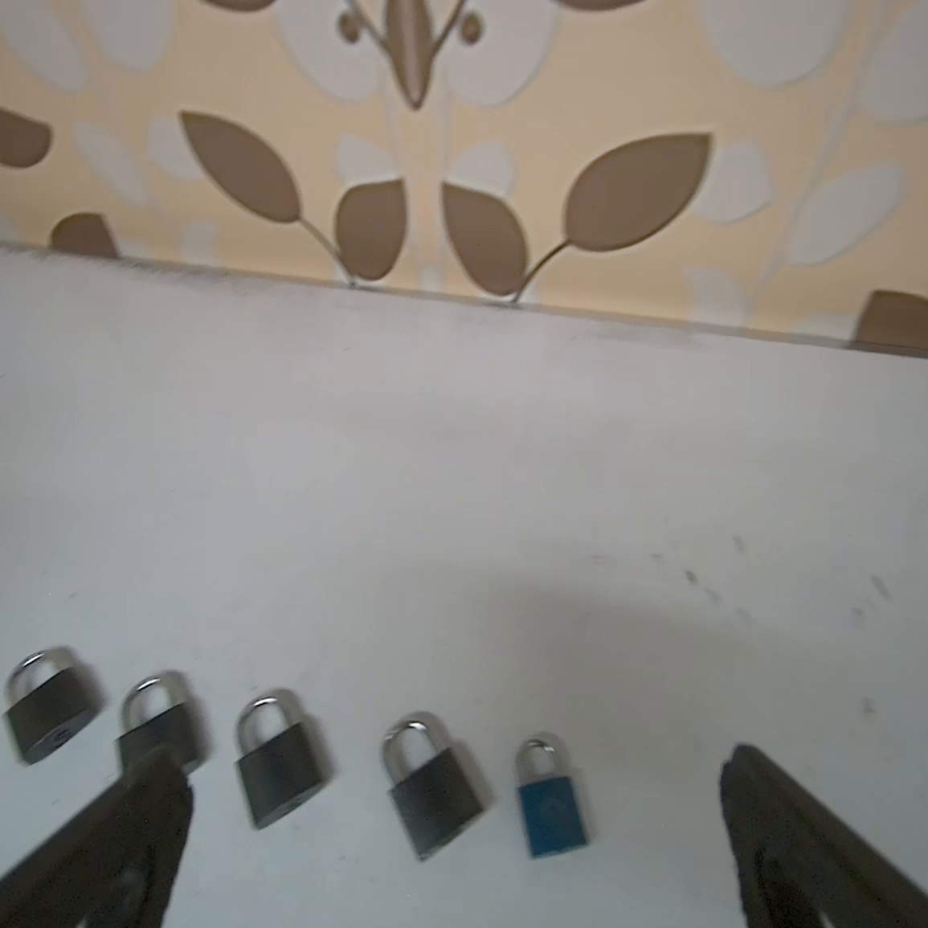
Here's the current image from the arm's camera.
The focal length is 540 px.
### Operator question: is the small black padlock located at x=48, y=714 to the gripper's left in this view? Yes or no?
yes

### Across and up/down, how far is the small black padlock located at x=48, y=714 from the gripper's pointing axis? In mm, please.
Move the gripper 195 millimeters left and 129 millimeters down.

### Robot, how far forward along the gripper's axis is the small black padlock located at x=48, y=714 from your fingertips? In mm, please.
Around 123 millimeters forward.

